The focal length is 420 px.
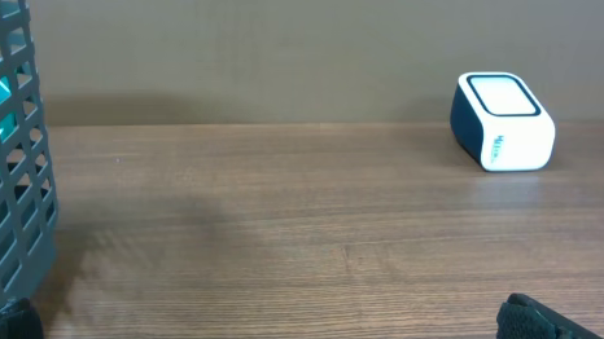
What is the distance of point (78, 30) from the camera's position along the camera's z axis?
54.6cm

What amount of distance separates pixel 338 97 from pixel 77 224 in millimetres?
392

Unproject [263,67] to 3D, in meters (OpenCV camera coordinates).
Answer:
(-0.055, -0.144, 0.597)

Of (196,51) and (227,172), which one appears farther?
(196,51)

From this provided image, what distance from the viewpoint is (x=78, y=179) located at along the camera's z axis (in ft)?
1.564

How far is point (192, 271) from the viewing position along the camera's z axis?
14.01 inches

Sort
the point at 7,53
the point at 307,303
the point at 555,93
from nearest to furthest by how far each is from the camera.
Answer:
the point at 7,53
the point at 307,303
the point at 555,93

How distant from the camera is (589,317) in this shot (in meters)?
0.328

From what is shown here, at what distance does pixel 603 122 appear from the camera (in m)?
0.669

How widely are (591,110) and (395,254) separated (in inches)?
19.78

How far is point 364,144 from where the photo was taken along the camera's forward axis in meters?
0.580

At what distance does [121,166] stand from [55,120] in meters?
0.188

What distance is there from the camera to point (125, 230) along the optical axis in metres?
0.400

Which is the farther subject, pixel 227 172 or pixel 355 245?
pixel 227 172

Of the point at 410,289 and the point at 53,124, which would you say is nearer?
the point at 410,289

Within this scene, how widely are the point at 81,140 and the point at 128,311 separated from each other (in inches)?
13.26

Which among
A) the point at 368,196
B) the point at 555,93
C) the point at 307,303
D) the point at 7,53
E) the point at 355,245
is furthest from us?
the point at 555,93

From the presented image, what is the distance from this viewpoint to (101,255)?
36.7cm

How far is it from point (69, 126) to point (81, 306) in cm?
38.1

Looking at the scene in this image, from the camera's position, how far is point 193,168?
1.663 feet

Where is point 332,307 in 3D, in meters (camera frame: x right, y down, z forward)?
(0.023, 0.107, 0.327)

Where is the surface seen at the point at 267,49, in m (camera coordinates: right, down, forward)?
(-0.048, -0.167, 0.585)

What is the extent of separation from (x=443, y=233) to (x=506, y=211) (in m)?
0.087
